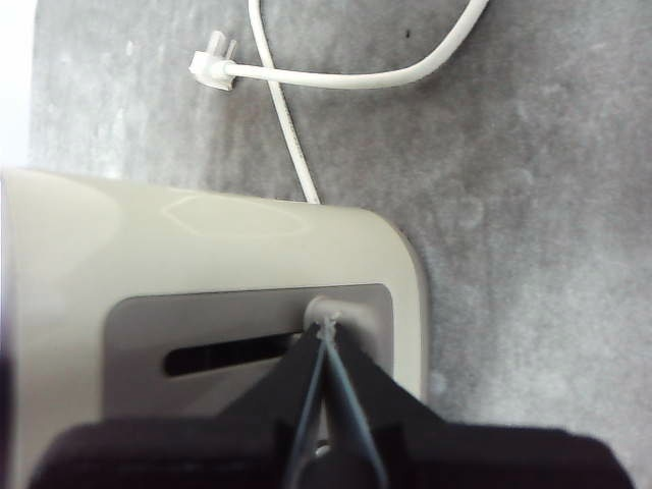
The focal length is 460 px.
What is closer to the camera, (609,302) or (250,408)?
(250,408)

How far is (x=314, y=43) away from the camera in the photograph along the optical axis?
0.954 feet

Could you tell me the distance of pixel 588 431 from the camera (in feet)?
0.573

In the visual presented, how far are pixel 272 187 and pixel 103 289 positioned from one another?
0.216 metres

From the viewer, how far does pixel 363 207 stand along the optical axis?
257mm

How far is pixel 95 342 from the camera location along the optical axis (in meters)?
0.107

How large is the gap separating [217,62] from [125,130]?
8.80 inches

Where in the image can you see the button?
(324, 309)

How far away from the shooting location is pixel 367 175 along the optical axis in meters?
0.256

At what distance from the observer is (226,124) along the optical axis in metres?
0.363

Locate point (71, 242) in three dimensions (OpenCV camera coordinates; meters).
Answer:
(-0.062, 0.000, 0.110)

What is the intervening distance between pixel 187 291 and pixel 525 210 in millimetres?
141

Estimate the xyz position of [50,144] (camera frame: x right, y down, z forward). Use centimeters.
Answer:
(-43.9, -15.3, 71.4)

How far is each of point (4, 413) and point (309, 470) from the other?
6.5 centimetres

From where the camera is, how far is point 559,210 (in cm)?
18.4

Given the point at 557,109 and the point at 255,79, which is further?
the point at 255,79

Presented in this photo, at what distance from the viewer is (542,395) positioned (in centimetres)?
18.6
